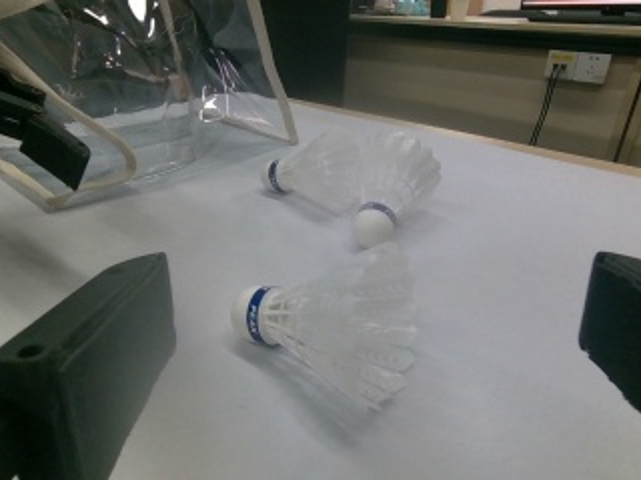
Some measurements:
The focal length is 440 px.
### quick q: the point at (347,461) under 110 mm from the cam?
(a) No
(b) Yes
a

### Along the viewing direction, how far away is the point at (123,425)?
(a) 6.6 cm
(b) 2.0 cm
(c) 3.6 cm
a

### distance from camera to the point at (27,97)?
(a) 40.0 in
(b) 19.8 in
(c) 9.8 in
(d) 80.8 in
c

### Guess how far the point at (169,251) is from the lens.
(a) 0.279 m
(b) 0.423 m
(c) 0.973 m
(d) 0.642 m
a

